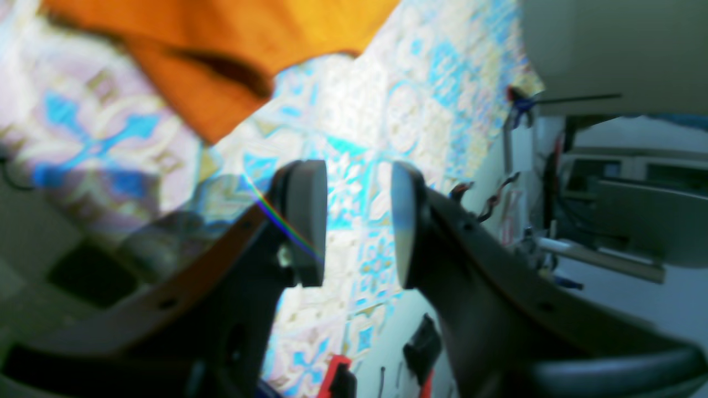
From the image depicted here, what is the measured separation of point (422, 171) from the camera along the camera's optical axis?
0.423 meters

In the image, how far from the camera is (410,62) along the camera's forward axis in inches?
14.25

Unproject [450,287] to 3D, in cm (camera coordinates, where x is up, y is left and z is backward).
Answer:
(-2.3, -2.6, -8.0)

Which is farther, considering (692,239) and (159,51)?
(692,239)

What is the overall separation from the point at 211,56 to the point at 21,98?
0.287 ft

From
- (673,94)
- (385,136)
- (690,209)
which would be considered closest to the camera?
(385,136)

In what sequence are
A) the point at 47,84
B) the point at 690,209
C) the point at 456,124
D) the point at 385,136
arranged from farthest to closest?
the point at 690,209 → the point at 456,124 → the point at 385,136 → the point at 47,84

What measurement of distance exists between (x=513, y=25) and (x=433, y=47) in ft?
1.321

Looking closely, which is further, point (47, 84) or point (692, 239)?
point (692, 239)

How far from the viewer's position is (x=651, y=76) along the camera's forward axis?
2.047ft

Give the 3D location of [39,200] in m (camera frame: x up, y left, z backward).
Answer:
(0.000, 0.142, -0.135)

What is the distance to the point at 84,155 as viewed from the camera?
145 millimetres

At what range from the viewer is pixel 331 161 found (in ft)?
0.914

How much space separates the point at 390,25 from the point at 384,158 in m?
0.143

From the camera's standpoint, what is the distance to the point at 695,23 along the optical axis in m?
0.550

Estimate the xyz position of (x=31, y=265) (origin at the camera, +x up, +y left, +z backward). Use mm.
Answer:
(-30, 147, -135)

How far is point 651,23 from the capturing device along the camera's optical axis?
582 millimetres

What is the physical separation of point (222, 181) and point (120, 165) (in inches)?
2.19

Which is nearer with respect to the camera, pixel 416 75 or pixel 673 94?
pixel 416 75

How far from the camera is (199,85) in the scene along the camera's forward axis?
176mm

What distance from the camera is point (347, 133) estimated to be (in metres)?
0.291

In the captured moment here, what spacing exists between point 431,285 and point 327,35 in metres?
0.228

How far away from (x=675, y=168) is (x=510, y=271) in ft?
13.613
